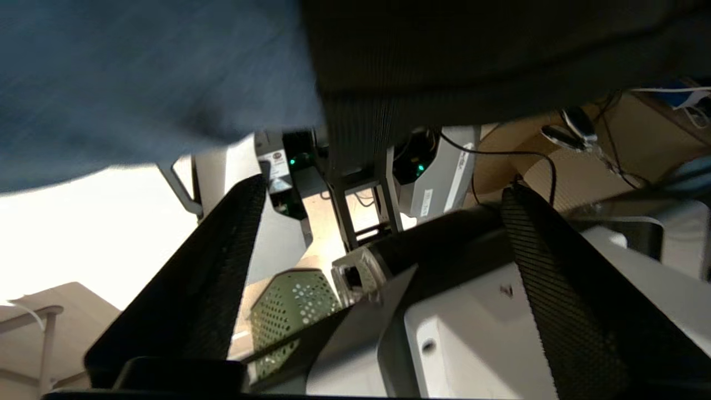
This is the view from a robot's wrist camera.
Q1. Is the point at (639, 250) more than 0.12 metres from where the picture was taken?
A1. yep

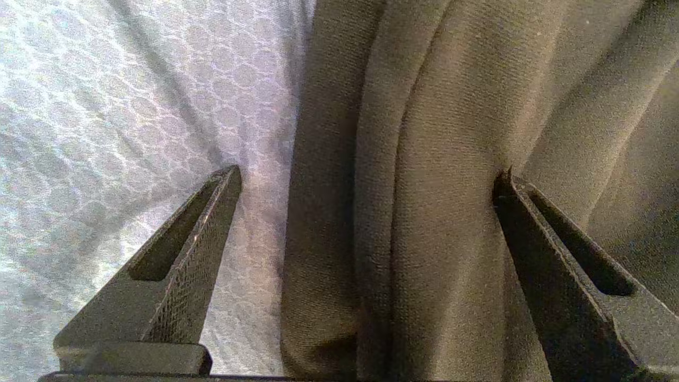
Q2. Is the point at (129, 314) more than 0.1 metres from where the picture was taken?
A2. nope

